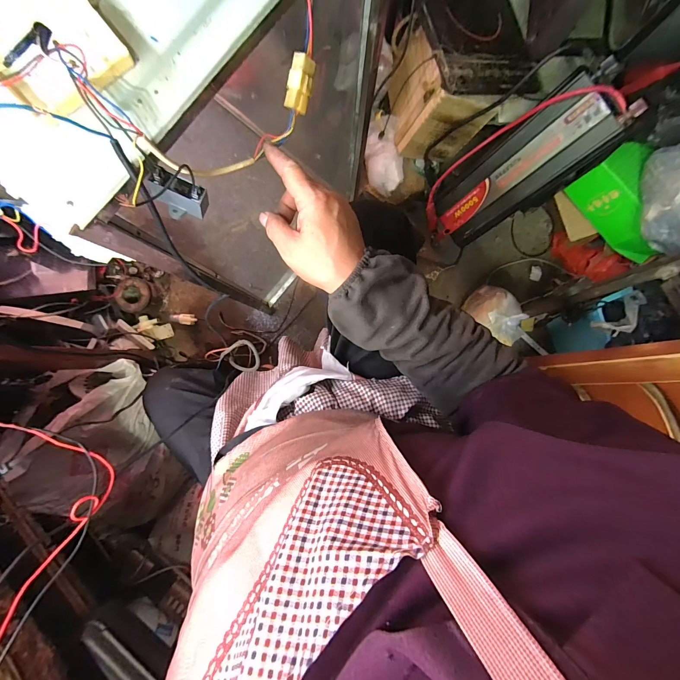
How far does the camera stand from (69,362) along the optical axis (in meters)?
0.723

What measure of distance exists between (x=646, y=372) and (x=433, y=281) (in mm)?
830

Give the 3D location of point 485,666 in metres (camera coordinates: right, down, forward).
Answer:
(0.056, 0.125, 0.124)

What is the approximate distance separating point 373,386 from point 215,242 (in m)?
0.908

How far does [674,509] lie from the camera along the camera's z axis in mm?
146

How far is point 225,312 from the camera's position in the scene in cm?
111.6

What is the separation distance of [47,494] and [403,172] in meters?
1.247

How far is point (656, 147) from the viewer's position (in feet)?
2.425

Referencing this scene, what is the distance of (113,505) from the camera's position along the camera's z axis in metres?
0.784

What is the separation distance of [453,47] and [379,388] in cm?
79.2

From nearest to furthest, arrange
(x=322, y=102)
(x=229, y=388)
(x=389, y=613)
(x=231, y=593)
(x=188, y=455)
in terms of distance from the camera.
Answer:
(x=389, y=613), (x=231, y=593), (x=188, y=455), (x=229, y=388), (x=322, y=102)

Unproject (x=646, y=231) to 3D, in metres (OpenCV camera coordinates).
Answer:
(0.722, -0.255, 0.760)

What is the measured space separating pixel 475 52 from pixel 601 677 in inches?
40.08

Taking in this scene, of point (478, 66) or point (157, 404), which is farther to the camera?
point (478, 66)

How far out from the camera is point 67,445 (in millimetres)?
408

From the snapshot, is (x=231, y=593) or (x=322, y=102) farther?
(x=322, y=102)

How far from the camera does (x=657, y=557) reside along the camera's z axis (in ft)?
0.433

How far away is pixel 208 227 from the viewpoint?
1.097 meters

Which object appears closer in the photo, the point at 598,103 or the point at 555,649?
the point at 555,649

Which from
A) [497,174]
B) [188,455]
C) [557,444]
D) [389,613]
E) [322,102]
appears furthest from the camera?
[322,102]

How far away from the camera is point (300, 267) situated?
0.327 m

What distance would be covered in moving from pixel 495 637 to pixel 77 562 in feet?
3.801

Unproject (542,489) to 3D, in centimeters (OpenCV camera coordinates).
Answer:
(10.9, 8.0, 17.4)
